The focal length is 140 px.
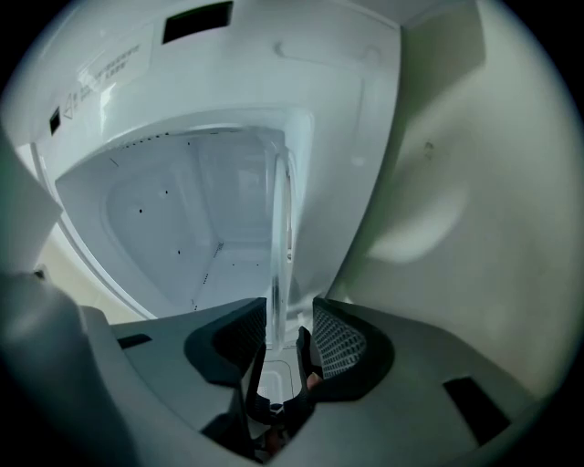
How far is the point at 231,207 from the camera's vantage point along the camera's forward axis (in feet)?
1.062

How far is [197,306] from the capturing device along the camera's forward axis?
0.733ft

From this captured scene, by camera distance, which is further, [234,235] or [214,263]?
[234,235]

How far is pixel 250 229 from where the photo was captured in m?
0.373

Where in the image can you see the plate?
[278, 237]

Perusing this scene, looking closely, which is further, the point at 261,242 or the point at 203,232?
the point at 261,242

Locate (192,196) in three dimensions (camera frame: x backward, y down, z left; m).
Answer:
(-0.254, -0.080, 0.215)

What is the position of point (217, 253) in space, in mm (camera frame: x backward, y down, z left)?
(-349, 54, 206)

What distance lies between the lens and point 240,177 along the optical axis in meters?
0.281

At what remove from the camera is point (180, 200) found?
0.716 feet

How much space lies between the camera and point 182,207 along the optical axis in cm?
22.7

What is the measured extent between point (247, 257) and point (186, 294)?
0.586 feet

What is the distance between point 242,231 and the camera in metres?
0.372

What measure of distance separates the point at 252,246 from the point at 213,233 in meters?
0.115

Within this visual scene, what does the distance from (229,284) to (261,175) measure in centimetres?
26.0

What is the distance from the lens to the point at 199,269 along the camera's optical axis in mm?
278

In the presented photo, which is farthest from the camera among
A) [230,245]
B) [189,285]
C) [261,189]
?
[230,245]

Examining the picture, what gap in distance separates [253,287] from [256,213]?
0.183 metres
